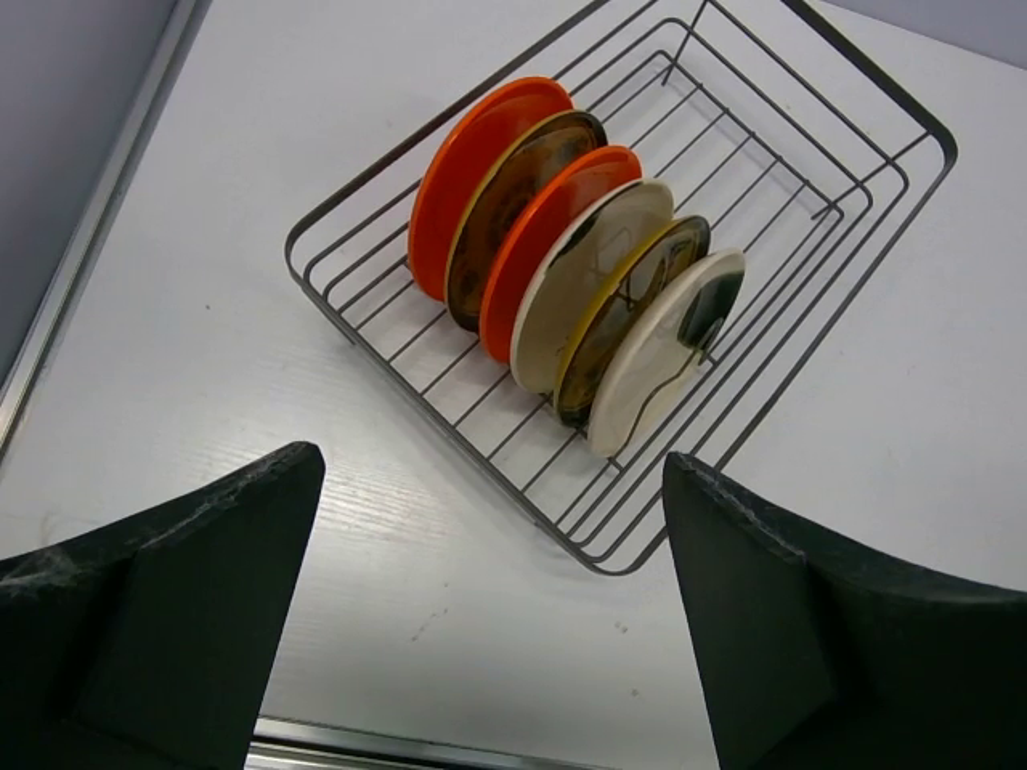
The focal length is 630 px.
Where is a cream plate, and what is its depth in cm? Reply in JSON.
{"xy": [663, 350], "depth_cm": 35.4}
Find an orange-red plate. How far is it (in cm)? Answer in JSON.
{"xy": [469, 174], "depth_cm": 33.9}
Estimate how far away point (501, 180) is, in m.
0.340
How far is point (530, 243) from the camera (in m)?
0.336
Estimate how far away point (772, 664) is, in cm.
8.5
